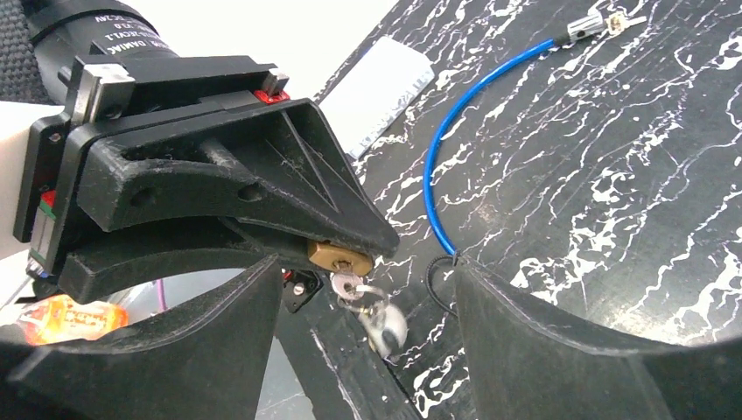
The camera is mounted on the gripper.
How far to go forward till I'm level with the silver key?
0.010 m

What's the lateral misalignment of the silver key relative to the jaws?
0.009 m left

I want to know how far the small brass padlock is from the camera.
0.166 m

